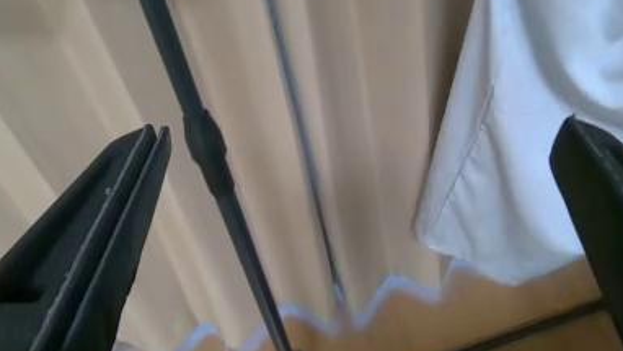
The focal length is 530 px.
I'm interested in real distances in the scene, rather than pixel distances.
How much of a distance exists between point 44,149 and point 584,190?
2.462ft

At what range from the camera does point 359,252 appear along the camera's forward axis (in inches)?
42.18

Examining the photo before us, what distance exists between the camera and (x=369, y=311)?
121.4 centimetres

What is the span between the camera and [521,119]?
1.971ft

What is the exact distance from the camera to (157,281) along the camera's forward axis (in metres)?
1.041

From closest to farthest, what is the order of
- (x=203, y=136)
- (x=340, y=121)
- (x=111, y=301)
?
(x=111, y=301), (x=203, y=136), (x=340, y=121)

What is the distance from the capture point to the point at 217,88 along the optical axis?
776mm

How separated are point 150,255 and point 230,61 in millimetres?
443

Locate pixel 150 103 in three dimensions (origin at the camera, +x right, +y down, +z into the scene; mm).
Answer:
(-216, -98, 720)

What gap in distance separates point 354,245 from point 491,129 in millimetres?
467

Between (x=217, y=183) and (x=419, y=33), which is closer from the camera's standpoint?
(x=217, y=183)

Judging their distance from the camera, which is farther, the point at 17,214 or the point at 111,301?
the point at 17,214

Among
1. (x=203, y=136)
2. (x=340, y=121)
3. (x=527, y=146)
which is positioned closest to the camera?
(x=203, y=136)

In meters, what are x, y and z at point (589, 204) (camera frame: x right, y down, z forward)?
(0.075, 0.008, 0.142)

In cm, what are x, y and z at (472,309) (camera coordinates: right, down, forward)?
(35.4, 29.4, 117.9)

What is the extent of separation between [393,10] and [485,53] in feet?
0.563

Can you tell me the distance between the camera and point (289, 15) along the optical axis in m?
0.664

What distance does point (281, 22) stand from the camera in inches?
26.53

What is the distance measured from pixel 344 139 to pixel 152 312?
561 mm

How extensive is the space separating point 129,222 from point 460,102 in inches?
22.69

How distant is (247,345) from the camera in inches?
47.55

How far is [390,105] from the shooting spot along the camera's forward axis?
0.832 metres

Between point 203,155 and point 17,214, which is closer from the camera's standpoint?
point 203,155
